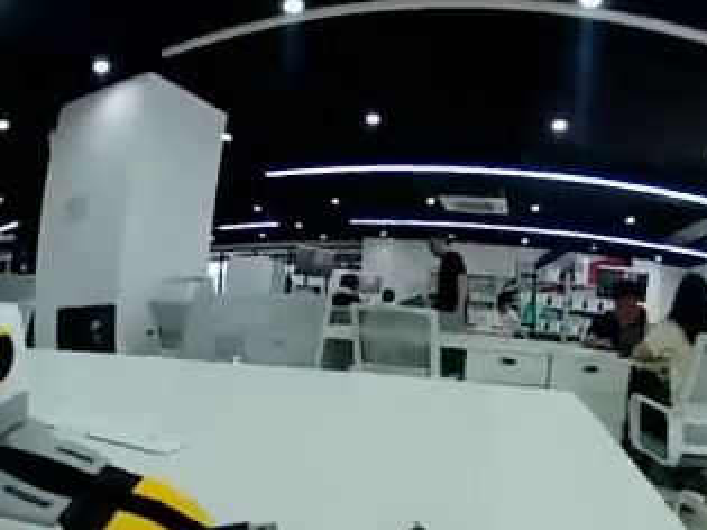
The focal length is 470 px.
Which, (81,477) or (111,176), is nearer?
(81,477)

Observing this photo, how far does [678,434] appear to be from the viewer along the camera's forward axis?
1.48m

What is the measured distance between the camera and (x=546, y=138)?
452.0cm

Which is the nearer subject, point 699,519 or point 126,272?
point 699,519

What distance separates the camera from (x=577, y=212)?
18.169 ft

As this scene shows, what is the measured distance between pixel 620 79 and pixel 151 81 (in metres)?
3.46

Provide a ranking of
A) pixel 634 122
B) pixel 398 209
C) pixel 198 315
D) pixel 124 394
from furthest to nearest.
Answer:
1. pixel 398 209
2. pixel 634 122
3. pixel 198 315
4. pixel 124 394

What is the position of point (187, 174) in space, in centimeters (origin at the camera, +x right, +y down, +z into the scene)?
(-129.9, -77.0, 354.0)

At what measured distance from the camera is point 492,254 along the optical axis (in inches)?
214.63

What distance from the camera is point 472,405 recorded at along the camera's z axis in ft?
2.09

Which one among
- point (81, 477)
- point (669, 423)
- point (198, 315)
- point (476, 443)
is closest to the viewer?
point (81, 477)

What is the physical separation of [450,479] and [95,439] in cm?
33.8

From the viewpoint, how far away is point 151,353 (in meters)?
3.09

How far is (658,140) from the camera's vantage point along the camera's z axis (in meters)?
3.89

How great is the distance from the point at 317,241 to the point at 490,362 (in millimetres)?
4067

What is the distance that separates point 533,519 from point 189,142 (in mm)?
3756

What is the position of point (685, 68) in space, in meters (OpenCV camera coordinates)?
(2.310, -1.681, 2.694)

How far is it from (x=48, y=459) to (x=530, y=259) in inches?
221.40

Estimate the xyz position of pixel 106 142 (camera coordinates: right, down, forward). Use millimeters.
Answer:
(-1774, -989, 3033)

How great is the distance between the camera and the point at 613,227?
550.3cm

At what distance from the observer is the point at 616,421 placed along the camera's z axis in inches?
75.47

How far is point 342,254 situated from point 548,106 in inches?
119.76

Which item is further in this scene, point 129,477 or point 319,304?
point 319,304
